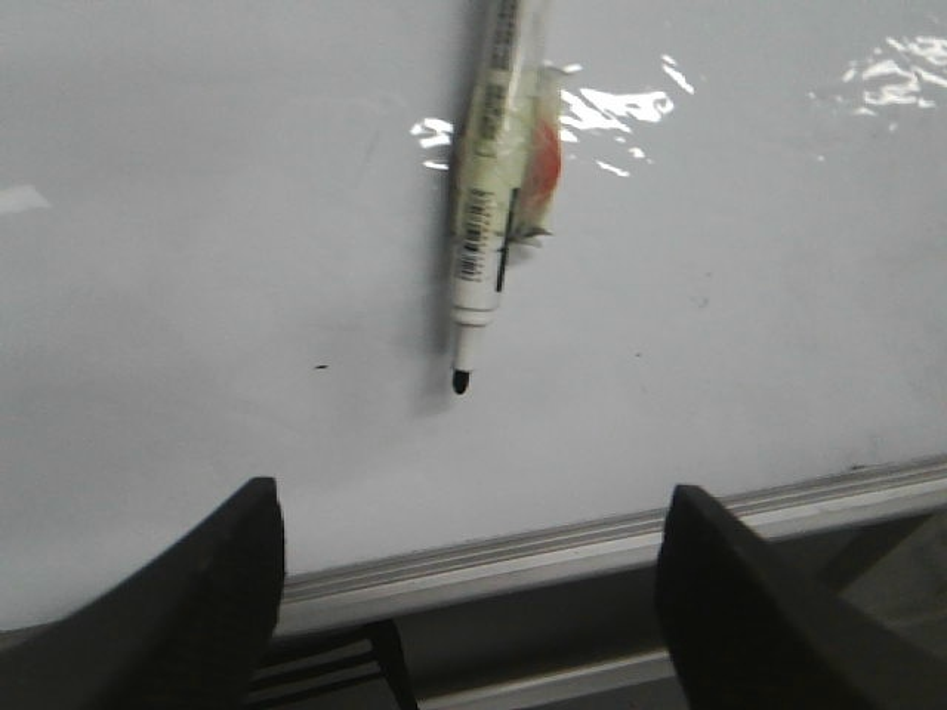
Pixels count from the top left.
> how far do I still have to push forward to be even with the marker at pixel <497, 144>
8.7 cm
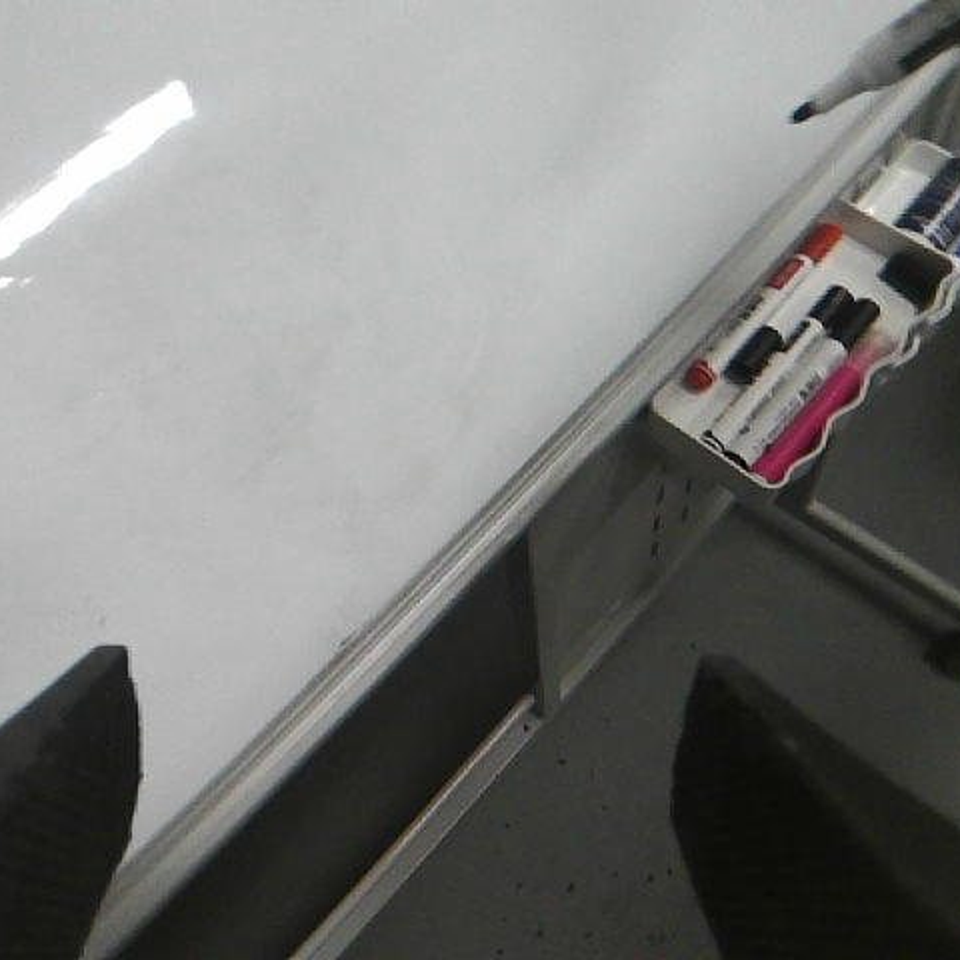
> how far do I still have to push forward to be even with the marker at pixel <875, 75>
18.2 cm
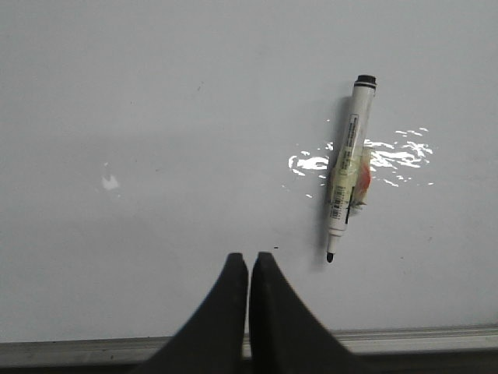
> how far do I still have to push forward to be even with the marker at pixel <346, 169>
15.7 cm
